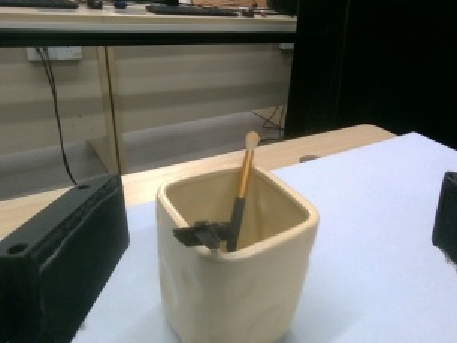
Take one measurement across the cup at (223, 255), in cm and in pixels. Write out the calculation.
True size: about 9.5 cm
Edge pixels: (159, 255), (308, 255)
Apparent size = 308 - 159 = 149 px
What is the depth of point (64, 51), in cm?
116.6
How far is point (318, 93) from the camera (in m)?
1.507
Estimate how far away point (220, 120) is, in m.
2.155
